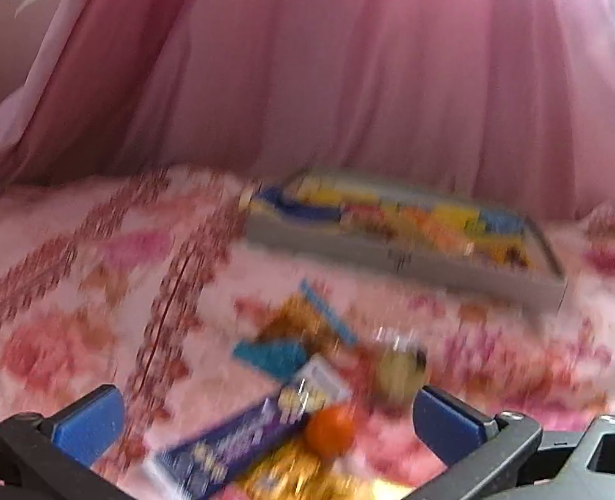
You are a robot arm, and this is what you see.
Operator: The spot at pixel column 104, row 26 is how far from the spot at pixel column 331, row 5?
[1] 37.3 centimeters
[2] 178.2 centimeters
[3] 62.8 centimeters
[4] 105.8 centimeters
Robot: 1
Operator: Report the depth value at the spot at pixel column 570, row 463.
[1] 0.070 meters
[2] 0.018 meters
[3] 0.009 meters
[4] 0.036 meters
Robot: 1
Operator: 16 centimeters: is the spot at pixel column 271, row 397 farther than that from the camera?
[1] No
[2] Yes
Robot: 2
